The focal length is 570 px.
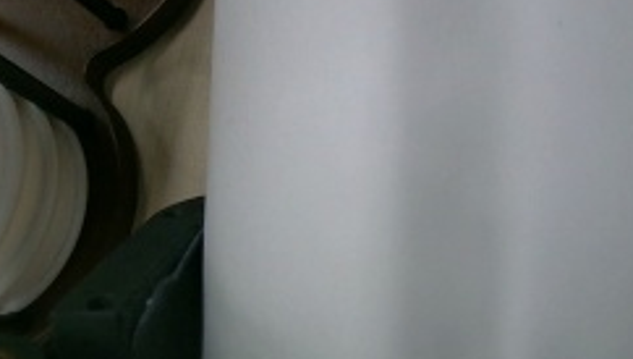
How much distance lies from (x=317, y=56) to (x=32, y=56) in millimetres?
180

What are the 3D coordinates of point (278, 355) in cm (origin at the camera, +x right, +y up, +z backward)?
(-0.4, -1.9, -6.2)

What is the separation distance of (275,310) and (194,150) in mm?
141

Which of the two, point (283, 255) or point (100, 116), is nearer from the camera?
point (283, 255)

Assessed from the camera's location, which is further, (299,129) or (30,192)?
(30,192)

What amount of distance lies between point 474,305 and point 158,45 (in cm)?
18.3

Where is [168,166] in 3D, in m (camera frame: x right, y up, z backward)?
(-0.048, 0.004, -0.197)

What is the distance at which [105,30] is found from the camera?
0.20 metres

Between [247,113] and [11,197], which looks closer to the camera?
[247,113]

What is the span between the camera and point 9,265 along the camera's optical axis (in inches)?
6.50

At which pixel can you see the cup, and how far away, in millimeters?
(448, 189), 55 millimeters

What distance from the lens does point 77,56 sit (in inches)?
8.05

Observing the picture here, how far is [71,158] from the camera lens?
186mm

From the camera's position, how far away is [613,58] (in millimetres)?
54

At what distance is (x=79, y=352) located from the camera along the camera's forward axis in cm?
6.5

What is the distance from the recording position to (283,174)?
0.203 ft

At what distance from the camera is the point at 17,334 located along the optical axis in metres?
0.18

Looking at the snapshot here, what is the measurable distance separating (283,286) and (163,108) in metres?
0.15
